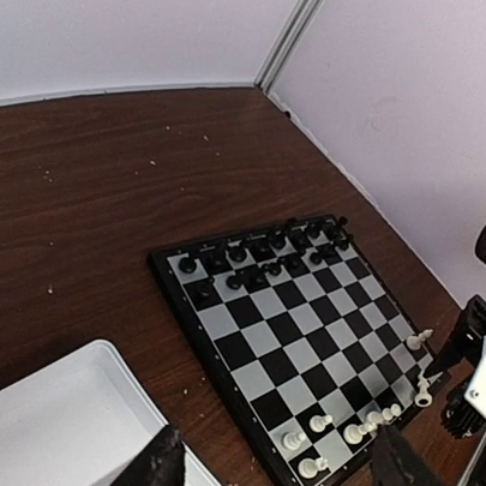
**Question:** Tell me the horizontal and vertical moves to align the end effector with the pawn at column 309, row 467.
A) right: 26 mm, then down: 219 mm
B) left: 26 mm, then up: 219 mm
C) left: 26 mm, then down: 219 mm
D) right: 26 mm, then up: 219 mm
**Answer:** A)

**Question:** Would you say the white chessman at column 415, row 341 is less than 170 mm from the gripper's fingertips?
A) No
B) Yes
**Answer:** A)

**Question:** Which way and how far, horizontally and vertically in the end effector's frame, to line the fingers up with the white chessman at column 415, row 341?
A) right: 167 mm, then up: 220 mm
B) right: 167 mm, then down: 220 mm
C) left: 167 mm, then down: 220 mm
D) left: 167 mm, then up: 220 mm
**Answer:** B)

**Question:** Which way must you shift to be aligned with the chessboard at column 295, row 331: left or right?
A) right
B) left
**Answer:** A)

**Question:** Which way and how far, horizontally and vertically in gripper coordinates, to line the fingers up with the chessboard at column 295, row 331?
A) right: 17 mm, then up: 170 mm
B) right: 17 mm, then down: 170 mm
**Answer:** B)

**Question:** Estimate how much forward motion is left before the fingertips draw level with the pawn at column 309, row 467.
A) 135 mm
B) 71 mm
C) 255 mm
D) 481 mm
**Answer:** A)

